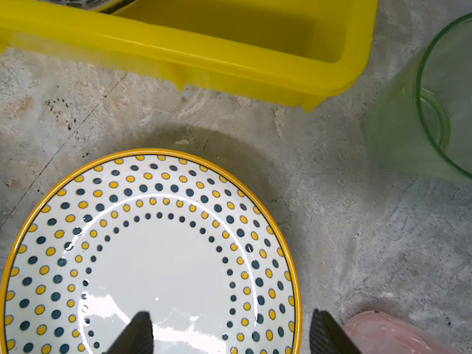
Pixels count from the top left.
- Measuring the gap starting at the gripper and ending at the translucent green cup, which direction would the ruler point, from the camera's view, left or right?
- right
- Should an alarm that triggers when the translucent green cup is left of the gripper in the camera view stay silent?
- yes
